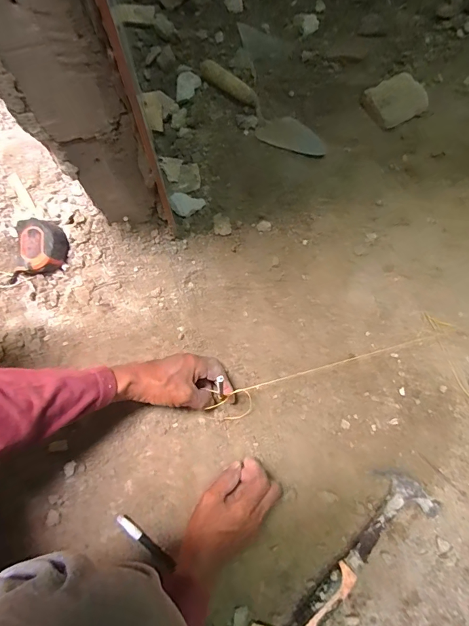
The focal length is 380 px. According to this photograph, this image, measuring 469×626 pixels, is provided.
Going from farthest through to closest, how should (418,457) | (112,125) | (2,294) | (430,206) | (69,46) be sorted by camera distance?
(430,206), (2,294), (418,457), (112,125), (69,46)

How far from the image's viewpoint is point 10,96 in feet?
1.175

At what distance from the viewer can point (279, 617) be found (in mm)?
498

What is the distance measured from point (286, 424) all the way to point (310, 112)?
631 millimetres

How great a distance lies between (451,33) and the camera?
833 mm

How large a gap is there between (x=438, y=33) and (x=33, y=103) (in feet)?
3.004

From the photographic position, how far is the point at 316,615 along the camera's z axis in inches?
18.67

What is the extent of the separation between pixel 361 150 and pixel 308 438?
21.90 inches

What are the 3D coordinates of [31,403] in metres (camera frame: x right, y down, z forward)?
(-0.202, 0.090, 0.373)

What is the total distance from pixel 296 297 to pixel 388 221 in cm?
22.9

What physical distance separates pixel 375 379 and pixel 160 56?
81.9cm

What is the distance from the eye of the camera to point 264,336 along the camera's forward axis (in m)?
0.616

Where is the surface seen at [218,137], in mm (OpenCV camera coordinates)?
(-32, -357, 746)

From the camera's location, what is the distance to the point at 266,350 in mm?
609

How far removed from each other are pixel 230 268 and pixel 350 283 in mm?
206

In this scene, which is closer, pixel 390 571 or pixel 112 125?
pixel 112 125

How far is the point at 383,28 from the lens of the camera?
83.8 cm

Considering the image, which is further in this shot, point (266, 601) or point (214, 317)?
point (214, 317)

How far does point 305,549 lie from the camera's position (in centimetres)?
52.3

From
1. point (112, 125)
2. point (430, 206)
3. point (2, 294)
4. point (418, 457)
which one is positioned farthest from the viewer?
point (430, 206)

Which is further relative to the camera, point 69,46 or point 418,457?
point 418,457

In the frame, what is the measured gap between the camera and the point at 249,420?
0.568m

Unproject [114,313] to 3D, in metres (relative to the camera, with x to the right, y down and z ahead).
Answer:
(-0.193, 0.000, 0.597)
